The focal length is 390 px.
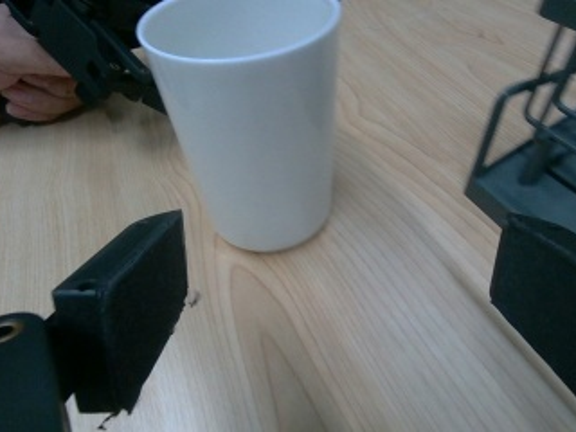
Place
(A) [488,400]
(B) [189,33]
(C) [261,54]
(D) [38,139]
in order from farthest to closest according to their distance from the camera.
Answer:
1. (D) [38,139]
2. (B) [189,33]
3. (A) [488,400]
4. (C) [261,54]

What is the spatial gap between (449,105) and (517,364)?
0.183 meters

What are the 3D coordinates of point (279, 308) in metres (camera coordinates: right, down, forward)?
(-0.003, 0.041, 0.174)

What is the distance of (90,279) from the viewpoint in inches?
2.54

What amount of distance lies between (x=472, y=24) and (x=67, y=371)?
16.19 inches

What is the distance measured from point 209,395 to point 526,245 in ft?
0.406

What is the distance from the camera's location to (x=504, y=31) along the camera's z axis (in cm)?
34.2

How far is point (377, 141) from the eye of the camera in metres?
0.249

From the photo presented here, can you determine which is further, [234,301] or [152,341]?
[234,301]

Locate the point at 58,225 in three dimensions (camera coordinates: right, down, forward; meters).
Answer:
(-0.127, 0.005, 0.220)

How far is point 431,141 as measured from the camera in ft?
0.803

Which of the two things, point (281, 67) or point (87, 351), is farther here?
point (281, 67)

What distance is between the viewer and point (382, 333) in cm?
16.2

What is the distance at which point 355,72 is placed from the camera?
31.0 cm

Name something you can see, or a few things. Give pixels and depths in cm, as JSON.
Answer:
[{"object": "white cup", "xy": [252, 116], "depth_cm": 13.3}]

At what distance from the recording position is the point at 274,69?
0.122 metres

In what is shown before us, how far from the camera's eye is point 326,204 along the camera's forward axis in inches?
7.58

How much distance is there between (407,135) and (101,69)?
7.30 inches
